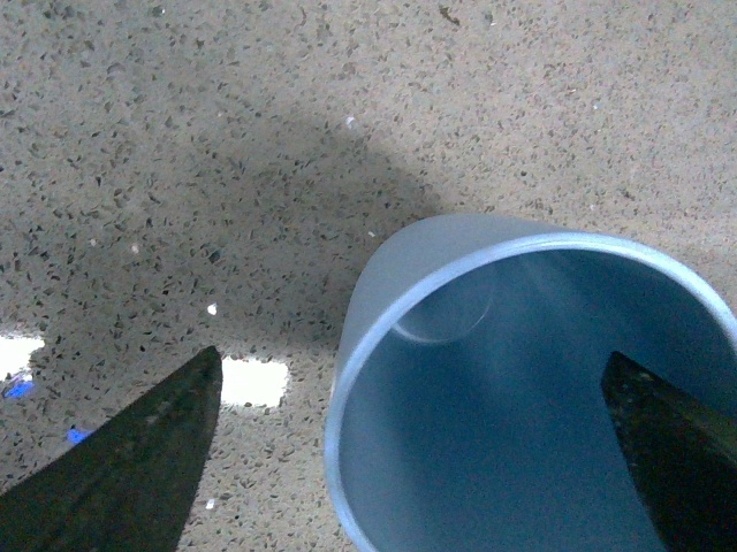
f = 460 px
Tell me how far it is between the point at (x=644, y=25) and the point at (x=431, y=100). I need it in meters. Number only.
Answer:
0.130
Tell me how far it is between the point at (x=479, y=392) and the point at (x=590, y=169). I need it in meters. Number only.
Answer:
0.131
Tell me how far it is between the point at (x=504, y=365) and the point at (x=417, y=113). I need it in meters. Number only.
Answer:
0.102
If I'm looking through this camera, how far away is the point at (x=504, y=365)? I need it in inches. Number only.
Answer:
6.3
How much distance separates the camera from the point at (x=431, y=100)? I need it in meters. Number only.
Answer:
0.183
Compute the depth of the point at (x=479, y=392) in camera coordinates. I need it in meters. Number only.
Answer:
0.157
